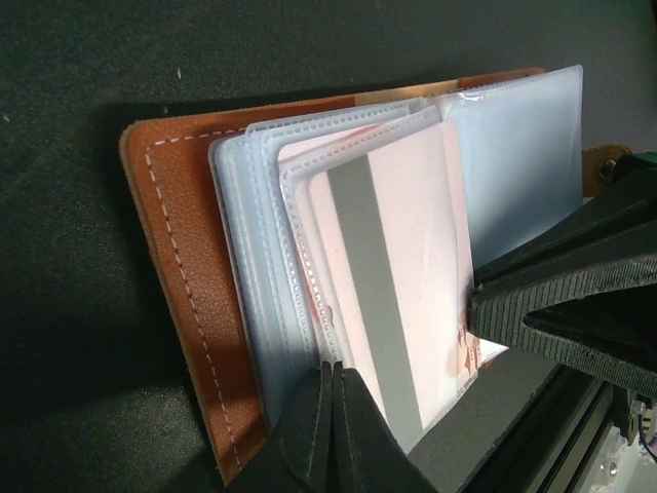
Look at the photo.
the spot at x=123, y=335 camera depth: 2.9 inches
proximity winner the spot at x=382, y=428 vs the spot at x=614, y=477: the spot at x=382, y=428
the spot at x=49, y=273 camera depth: 2.6 inches
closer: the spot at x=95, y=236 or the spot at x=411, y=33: the spot at x=95, y=236
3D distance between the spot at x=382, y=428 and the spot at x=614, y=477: 13.3 inches
